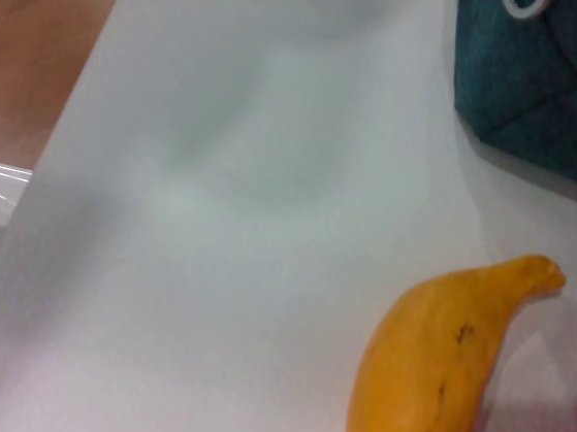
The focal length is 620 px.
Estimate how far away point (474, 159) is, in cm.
27.3
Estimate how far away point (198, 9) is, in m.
0.309
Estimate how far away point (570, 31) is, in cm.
18.9
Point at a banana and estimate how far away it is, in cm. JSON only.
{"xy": [437, 371], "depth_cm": 20.0}
